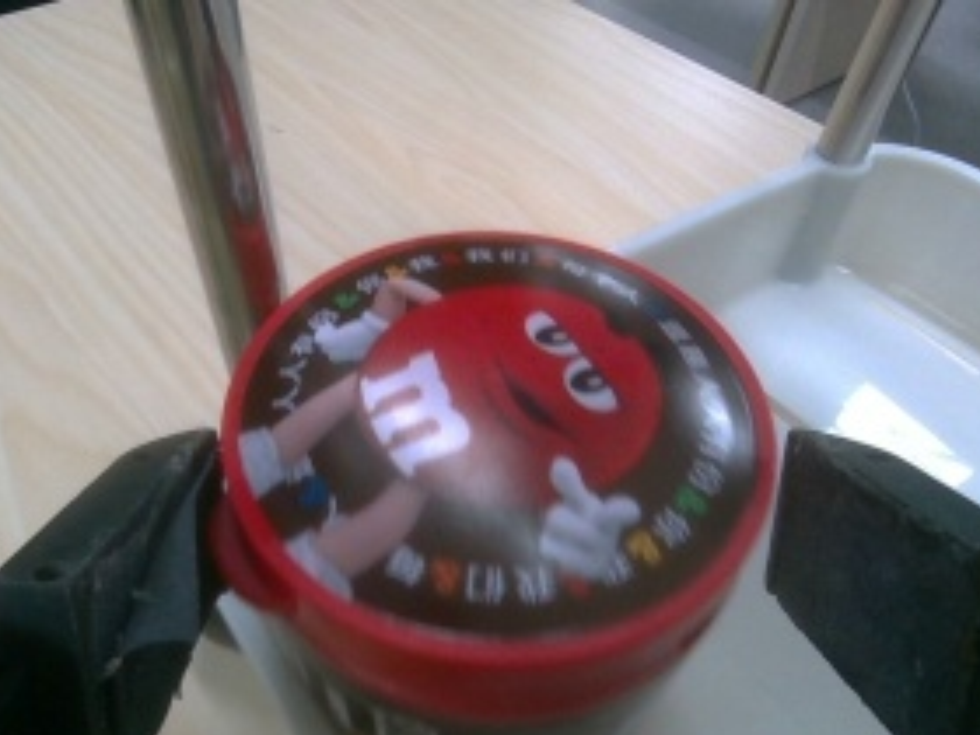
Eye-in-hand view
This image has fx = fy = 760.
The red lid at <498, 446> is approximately 0.058 meters in width.
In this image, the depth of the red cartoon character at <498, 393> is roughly 0.086 meters.
